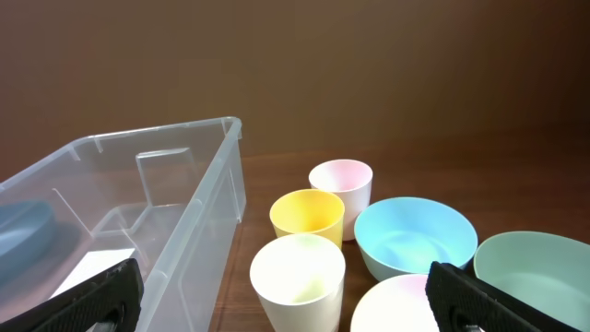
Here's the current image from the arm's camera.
1. What distance is the point at (277, 56) from the camera at in centimetres? A rough figure will do. Leave out the unit.
54
2. Range to the point at (383, 160) in centimetres? A rough figure will do. Leave out the unit.
55
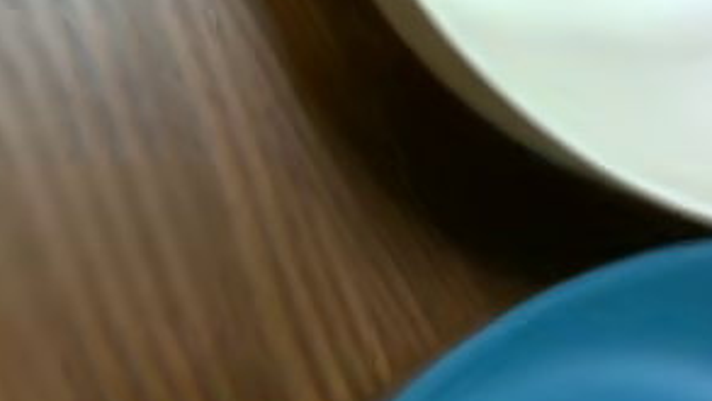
3. What distance is the point at (394, 207) from the camera at in centimetres? A rough figure will do. Leave out the unit.
18
4. Range to the point at (562, 227) in centimetres? A rough figure will do. Leave out the unit.
19
